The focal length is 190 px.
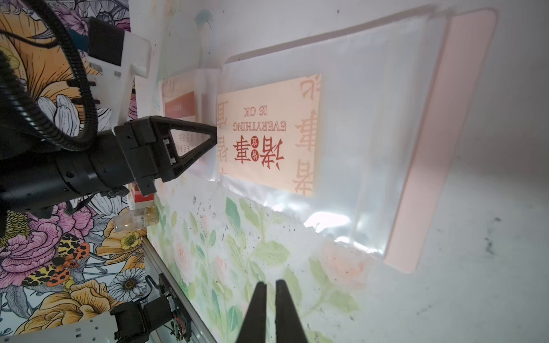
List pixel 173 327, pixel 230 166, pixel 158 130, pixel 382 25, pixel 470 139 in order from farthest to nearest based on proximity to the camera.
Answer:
pixel 173 327 > pixel 230 166 > pixel 158 130 > pixel 382 25 > pixel 470 139

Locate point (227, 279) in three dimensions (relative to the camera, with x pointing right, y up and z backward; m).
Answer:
(-0.069, -0.155, -0.319)

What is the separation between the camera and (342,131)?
152 millimetres

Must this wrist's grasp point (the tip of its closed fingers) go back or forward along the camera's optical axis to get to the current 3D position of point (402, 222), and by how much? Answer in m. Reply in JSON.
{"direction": "forward", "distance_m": 0.040}

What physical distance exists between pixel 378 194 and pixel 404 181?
19 millimetres

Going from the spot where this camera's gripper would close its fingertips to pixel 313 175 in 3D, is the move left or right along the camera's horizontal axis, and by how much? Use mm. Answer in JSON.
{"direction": "right", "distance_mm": 39}

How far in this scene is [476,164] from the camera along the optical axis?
0.354 ft

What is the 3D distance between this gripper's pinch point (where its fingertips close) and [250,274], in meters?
0.195

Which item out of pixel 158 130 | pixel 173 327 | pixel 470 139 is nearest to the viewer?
pixel 470 139

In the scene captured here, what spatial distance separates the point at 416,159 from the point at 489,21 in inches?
2.80

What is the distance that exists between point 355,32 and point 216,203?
268mm

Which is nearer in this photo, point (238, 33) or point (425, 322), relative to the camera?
point (425, 322)

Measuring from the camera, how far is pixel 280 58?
0.617 feet

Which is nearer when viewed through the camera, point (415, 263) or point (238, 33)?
point (415, 263)

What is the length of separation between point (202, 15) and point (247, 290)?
0.382 meters

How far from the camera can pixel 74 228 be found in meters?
0.575

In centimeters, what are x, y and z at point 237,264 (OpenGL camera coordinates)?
(-4.9, -12.2, -29.4)

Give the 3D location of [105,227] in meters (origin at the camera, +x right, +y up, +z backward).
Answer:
(-0.534, -0.145, -0.625)

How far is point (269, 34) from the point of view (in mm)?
197

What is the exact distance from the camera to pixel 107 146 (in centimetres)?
20.0

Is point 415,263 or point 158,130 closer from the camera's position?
point 415,263

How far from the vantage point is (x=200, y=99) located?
11.59 inches

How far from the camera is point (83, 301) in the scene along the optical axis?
2.041 feet

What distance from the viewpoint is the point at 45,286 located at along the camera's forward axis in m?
0.554

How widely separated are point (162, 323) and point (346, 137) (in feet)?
1.947

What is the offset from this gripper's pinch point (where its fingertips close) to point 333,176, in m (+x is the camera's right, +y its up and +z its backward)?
(0.054, 0.053, -0.067)

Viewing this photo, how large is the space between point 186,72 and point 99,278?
71.3cm
